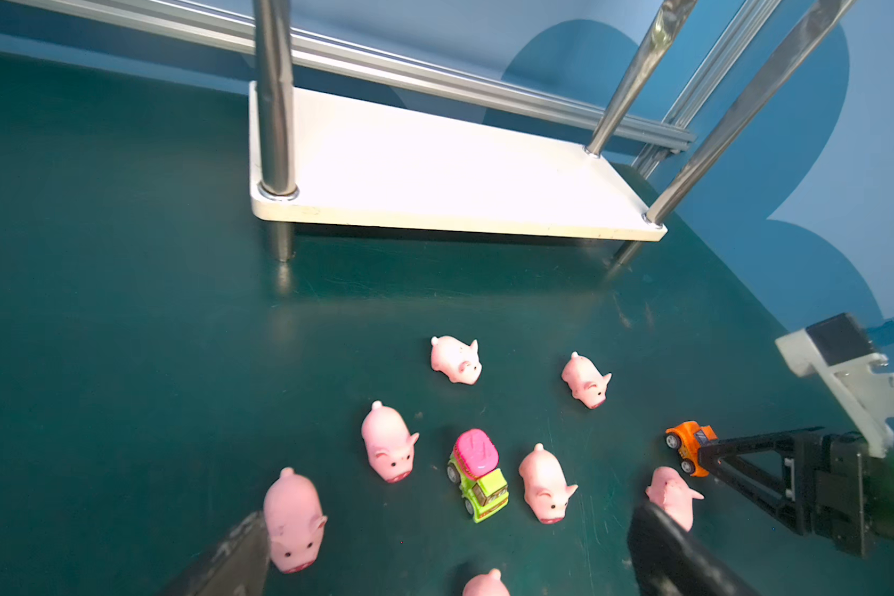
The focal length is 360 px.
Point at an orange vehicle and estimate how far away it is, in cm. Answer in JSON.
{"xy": [688, 446], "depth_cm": 33.1}
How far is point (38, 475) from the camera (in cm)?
19.3
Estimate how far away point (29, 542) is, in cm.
17.8
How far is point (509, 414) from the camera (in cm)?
31.2
